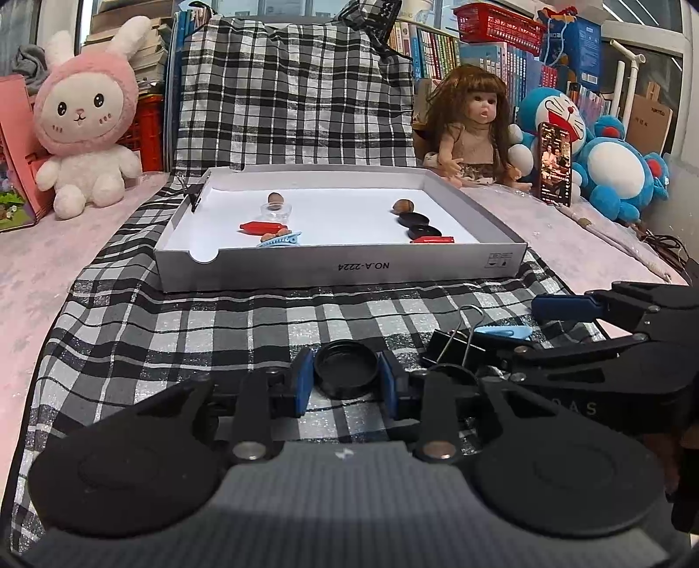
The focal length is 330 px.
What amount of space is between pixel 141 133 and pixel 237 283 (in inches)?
15.81

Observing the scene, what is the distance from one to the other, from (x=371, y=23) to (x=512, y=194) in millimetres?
387

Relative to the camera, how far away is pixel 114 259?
229 millimetres

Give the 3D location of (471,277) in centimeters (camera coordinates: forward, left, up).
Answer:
(25.6, -10.4, 0.1)

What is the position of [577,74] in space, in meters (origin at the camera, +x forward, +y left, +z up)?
(0.535, -0.579, 0.508)

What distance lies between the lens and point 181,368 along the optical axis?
157 mm

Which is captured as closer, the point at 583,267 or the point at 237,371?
the point at 237,371

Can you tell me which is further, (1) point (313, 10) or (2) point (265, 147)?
(1) point (313, 10)

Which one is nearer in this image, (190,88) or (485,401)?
(485,401)

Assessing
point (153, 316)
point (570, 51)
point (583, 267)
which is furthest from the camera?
point (570, 51)

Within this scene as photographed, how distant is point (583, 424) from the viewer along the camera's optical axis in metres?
0.056

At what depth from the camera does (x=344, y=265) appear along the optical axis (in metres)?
0.223

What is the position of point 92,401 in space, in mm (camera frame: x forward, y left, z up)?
(123, 133, -65)

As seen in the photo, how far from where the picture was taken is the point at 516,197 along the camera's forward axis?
1.614 ft

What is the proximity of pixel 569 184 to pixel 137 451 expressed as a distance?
0.686 meters

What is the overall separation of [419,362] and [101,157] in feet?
1.528

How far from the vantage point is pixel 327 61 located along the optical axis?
1.489 feet

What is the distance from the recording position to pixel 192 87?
15.24 inches

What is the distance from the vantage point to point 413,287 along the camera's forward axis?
24.0cm

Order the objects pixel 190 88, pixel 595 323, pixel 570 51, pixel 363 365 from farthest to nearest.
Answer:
pixel 570 51 → pixel 190 88 → pixel 595 323 → pixel 363 365

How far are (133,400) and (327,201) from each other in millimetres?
293

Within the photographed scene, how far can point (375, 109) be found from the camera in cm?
48.9

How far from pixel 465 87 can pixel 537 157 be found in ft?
0.644
